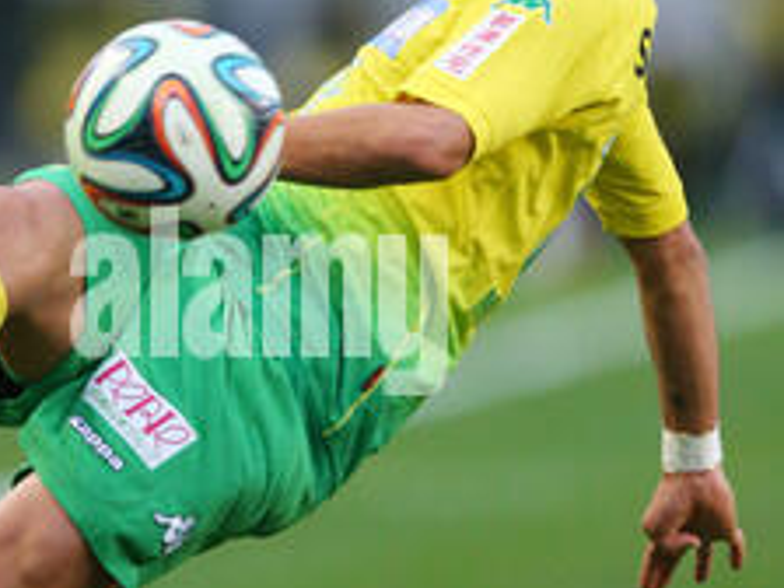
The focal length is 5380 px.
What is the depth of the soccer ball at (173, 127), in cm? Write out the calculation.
Opposite edges: (63, 127), (284, 127)
True size ~ 30.4 cm
Apparent size = 284 - 63 = 221 px
Distance from the camera = focal length * true size / apparent size = 5380 * 30.4 / 221 = 740.1 cm
